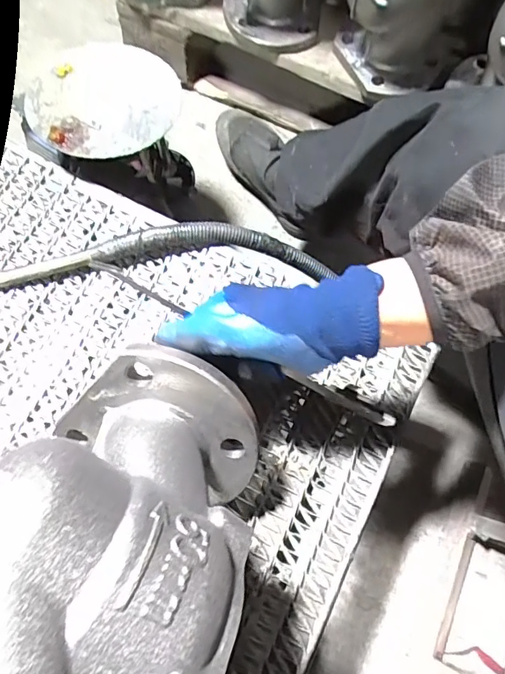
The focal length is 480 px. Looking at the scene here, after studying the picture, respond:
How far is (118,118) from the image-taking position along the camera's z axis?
0.523m

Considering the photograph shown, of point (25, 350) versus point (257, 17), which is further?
point (257, 17)

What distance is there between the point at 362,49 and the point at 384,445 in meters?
0.597

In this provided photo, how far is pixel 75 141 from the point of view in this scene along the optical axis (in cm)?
51.1

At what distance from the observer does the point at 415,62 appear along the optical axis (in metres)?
0.717

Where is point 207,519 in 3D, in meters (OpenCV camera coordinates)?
(-0.027, 0.108, 0.287)

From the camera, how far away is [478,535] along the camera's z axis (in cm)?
58.5

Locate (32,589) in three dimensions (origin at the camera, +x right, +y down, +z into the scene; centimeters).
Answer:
(-9.3, 10.6, 20.4)

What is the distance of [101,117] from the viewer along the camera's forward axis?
0.519 metres

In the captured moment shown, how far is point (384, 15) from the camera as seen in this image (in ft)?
1.998

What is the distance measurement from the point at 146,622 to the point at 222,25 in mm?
778

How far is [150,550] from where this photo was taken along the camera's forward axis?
23.4 cm

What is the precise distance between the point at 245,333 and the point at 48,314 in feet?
0.884

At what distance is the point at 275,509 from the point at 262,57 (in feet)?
2.150

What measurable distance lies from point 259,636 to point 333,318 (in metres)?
0.272

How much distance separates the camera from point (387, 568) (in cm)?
60.7

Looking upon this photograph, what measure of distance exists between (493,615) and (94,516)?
0.543m

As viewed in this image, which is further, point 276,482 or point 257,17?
point 257,17

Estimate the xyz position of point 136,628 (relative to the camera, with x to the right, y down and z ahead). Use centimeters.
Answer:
(-5.2, 13.0, 21.5)

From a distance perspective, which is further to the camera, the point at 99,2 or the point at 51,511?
the point at 99,2

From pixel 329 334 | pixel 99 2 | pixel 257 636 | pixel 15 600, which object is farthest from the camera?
pixel 99 2

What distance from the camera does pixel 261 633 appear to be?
393 mm

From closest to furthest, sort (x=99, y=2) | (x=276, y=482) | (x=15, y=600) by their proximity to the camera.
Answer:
(x=15, y=600) → (x=276, y=482) → (x=99, y=2)
